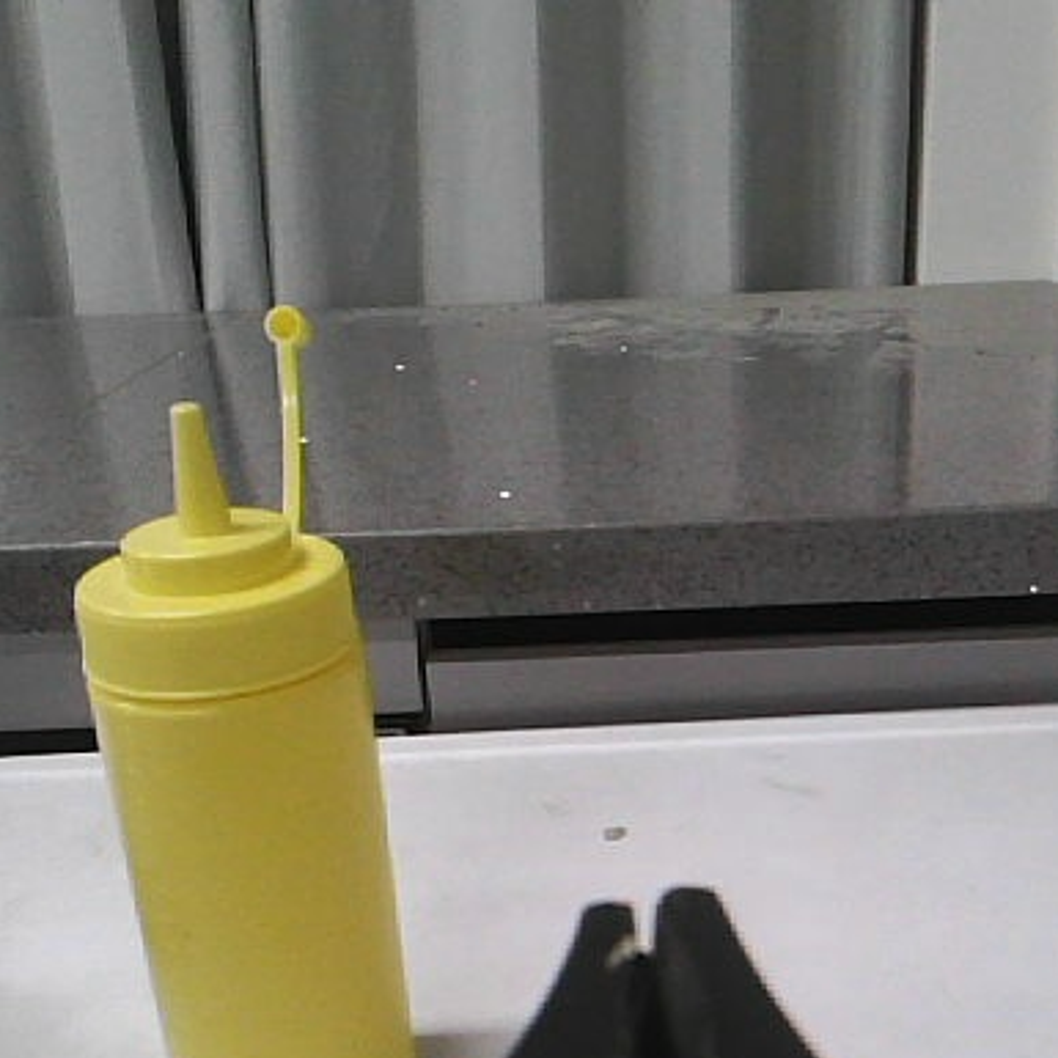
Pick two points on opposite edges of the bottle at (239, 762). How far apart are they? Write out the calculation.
Actual span ≈ 6.0 cm
Opposite edges: (112, 785), (374, 739)
Span in pixels = √((374 - 112)² + (785 - 739)²) = 266 px
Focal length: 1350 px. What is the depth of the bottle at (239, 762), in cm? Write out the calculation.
Depth = focal length × actual span / span in pixels = 1350 × 6.0 / 266 = 30.5 cm
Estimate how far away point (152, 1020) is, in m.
0.42
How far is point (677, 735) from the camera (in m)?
0.59
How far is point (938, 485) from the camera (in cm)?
60.0
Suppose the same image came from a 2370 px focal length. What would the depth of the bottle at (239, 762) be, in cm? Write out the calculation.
Depth = focal length × actual span / span in pixels = 2370 × 6.0 / 266 = 53.5 cm
